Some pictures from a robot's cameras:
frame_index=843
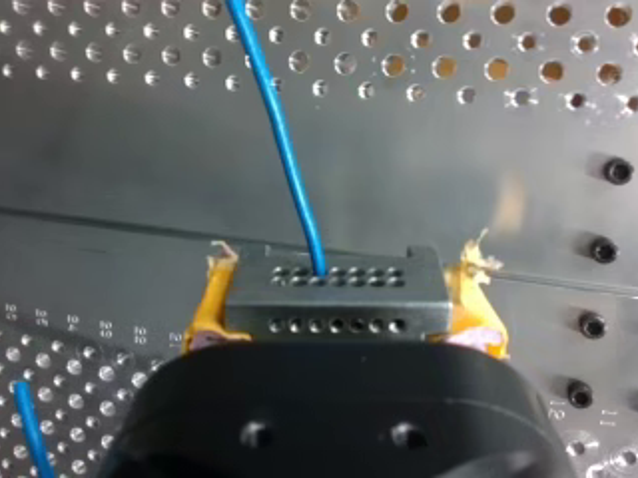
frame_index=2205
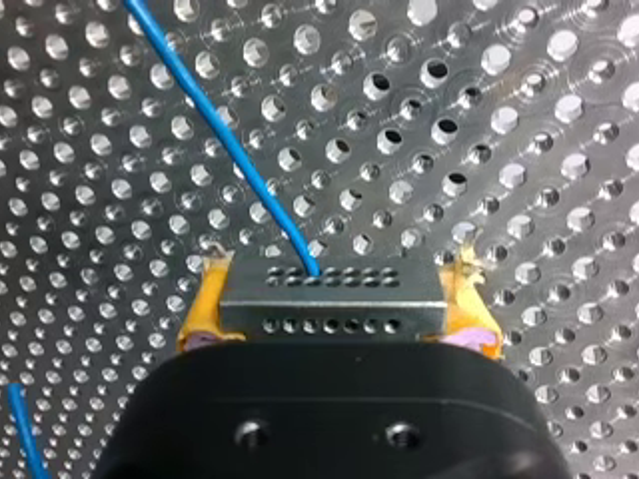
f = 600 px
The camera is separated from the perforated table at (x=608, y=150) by 19.6 cm.
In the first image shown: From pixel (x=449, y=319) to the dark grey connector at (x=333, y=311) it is 2.2 cm.
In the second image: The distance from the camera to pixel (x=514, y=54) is 19.0 cm.
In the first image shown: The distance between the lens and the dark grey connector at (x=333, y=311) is 11.2 cm.
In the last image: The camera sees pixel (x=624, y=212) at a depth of 20.5 cm.
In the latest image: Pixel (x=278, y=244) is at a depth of 25.3 cm.
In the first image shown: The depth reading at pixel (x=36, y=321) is 32.4 cm.
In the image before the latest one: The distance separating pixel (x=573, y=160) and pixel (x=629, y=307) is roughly 6.2 cm.
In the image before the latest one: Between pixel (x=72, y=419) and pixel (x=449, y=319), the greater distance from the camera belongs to pixel (x=72, y=419).
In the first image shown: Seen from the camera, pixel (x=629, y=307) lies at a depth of 23.2 cm.
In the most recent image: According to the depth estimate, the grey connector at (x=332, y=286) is 11.6 cm from the camera.
